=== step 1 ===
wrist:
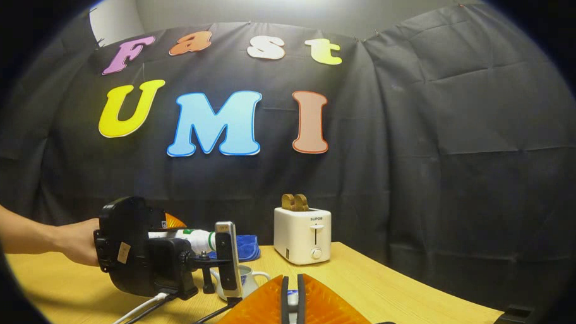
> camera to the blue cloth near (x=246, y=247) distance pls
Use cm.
54.1
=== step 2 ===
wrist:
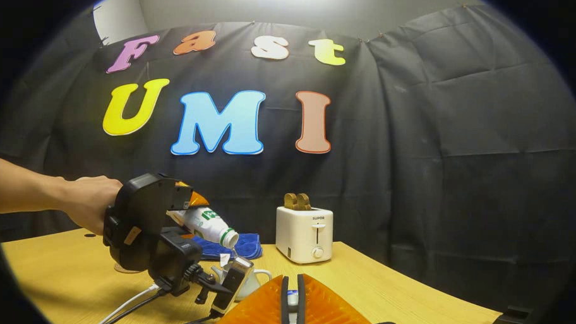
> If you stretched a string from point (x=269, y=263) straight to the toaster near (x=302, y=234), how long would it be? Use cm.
13.9
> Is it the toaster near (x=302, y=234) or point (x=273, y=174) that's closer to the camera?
toaster near (x=302, y=234)
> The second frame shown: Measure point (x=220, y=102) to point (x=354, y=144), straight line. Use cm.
58.5
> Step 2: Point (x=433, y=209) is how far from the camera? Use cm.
48.7
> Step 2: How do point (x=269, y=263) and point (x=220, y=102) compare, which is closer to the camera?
point (x=269, y=263)
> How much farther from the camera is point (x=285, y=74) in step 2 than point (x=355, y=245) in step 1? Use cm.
15.9
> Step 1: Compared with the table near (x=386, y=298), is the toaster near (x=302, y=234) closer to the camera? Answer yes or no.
no
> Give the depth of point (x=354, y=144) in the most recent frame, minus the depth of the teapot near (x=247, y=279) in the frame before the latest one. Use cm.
53.9
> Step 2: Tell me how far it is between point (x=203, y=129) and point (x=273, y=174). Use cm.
33.9
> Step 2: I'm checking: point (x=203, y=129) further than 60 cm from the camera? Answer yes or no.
yes
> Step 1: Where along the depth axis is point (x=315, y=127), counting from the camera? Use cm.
81.0
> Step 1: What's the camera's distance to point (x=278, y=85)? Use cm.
82.4
